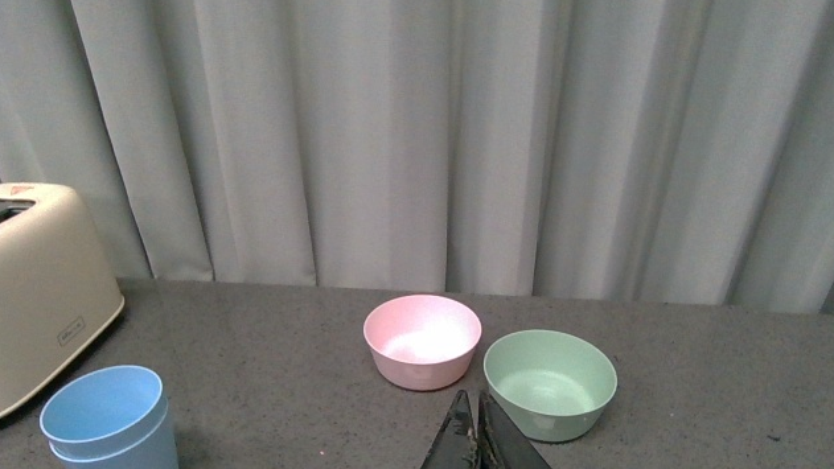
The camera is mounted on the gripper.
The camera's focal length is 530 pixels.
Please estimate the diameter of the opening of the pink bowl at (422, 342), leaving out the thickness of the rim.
~11.4 centimetres
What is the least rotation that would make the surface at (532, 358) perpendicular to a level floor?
~16°
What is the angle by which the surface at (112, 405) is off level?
~70°
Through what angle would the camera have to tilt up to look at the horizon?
~25°
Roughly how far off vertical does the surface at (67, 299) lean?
~3°
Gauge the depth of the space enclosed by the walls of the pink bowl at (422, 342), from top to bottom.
~4.4 centimetres
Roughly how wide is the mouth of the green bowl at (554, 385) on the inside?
~11.4 centimetres
